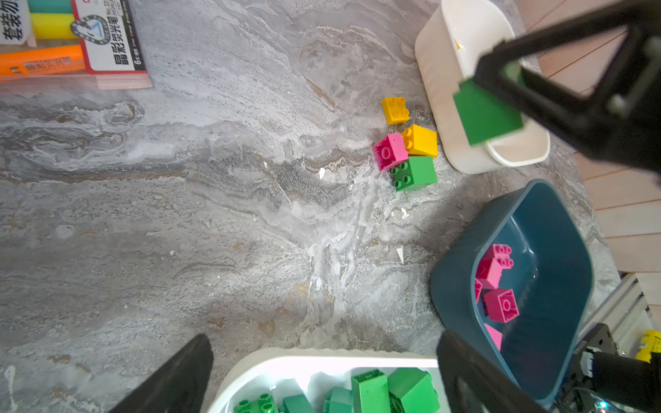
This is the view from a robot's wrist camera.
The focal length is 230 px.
To grasp the pink lego at (391,154), the gripper must open about 3.6 centimeters.
From the viewpoint of this photo, the pink brick at (490,268) is 28.6 centimeters away.
As for the white container at (467,26) and the pink lego at (391,154), the farther away is the white container.
